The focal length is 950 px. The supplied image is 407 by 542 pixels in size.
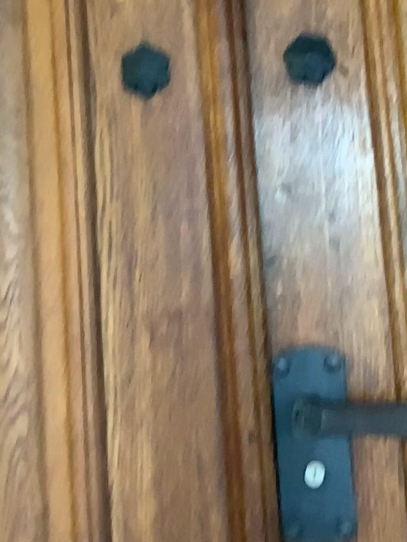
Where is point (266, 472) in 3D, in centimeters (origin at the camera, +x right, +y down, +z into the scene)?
(7, 23, 111)

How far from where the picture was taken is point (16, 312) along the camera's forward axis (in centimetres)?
118

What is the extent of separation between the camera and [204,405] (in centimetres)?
114

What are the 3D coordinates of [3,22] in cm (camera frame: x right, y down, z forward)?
(-25, -31, 119)

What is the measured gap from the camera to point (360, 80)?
43.7 inches

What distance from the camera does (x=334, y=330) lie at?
44.1 inches

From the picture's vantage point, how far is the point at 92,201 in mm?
1163

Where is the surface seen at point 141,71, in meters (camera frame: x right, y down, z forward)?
(-0.08, -0.25, 1.16)

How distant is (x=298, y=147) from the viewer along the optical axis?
3.70ft

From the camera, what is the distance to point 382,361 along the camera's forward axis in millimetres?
1107

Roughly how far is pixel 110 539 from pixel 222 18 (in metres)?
0.63

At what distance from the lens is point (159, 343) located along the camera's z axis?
1.15m

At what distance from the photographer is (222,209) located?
44.0 inches
